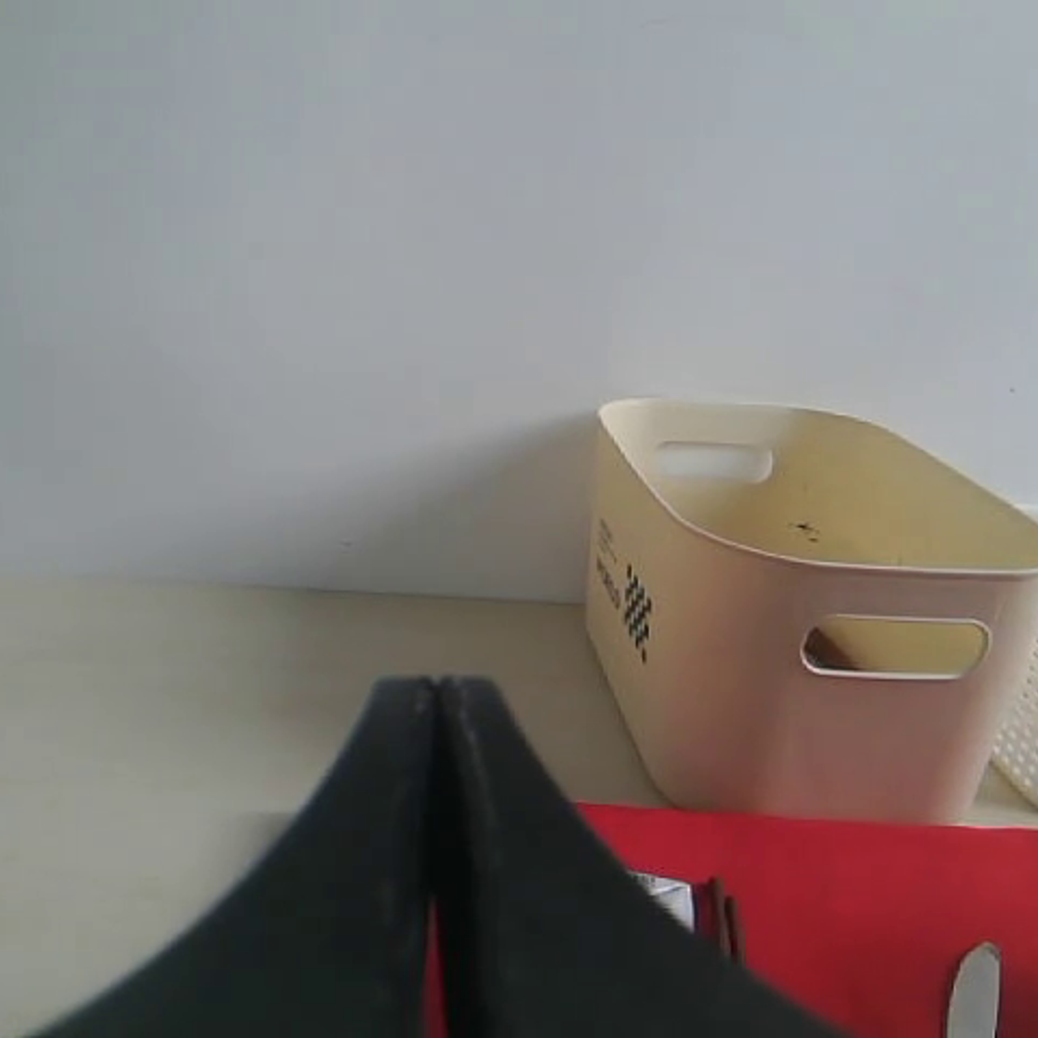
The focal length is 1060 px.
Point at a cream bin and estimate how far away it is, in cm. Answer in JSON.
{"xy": [764, 673], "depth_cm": 44.8}
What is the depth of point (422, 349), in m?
0.616
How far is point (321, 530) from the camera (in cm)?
66.0
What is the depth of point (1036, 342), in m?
0.630
